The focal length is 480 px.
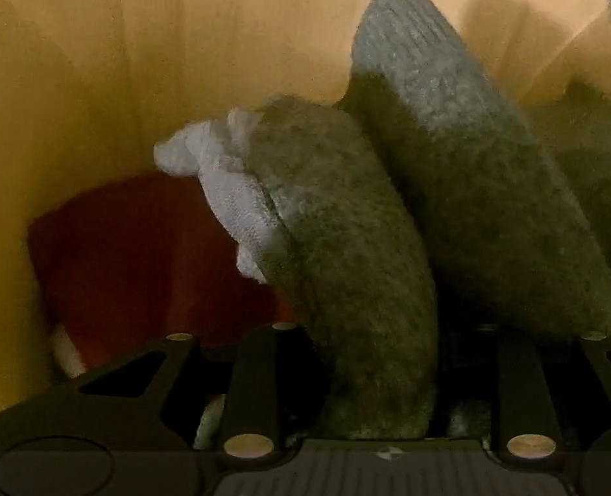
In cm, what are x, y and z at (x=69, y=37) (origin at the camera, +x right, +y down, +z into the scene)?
(-15.4, -12.4, 25.7)

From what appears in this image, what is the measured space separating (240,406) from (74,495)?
31 mm

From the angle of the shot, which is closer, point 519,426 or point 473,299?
point 519,426

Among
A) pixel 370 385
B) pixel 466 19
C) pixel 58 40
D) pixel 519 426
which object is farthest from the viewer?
pixel 466 19

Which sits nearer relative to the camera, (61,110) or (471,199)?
(471,199)

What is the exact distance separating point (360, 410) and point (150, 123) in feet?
0.949

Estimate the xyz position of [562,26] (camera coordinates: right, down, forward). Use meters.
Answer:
(0.206, -0.179, 0.323)

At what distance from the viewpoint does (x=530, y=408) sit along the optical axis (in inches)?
2.64

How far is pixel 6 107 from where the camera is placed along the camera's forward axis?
21.7 centimetres

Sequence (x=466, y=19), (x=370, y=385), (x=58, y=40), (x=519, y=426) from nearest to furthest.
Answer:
(x=519, y=426)
(x=370, y=385)
(x=58, y=40)
(x=466, y=19)

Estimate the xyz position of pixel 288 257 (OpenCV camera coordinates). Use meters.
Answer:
(-0.003, 0.002, 0.095)

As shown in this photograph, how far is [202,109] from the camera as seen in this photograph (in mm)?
340

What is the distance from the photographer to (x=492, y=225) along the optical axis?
9.8 cm

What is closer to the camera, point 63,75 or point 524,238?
point 524,238

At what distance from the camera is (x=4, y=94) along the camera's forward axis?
0.217 metres

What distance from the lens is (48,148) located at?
244mm

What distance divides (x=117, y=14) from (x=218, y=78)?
0.299 feet

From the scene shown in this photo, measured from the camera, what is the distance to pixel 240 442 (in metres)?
0.067

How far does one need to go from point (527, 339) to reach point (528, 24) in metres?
0.337

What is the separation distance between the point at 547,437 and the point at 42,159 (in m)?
0.265

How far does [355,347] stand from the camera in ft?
0.295

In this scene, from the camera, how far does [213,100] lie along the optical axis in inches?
13.34
